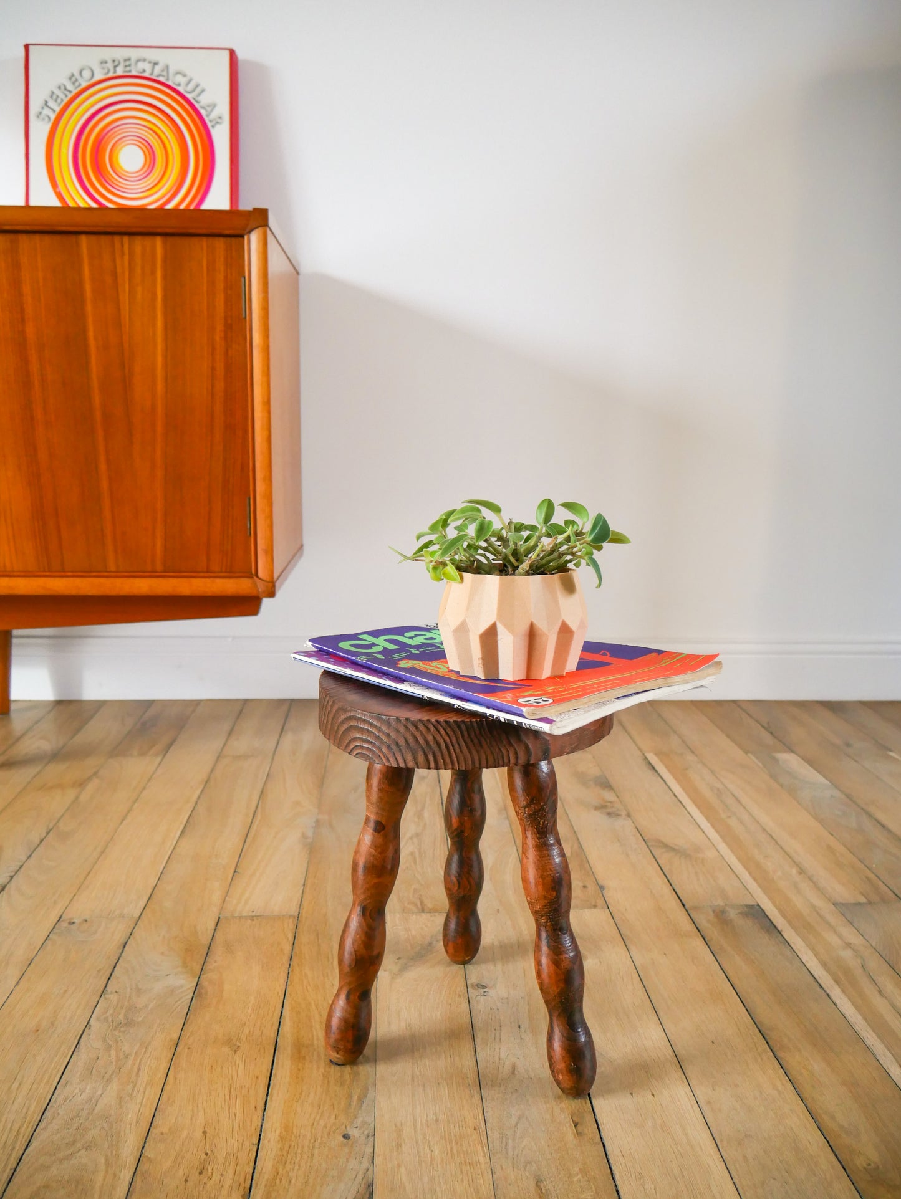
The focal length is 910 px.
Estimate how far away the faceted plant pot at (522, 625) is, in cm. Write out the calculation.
Endpoints: (438, 623), (587, 623)
Actual size ≈ 14.2 cm
Size in the image = 587 - 438 = 149 px
Depth = focal length * actual size / size in the image = 910 * 14.2 / 149 = 86.7 cm
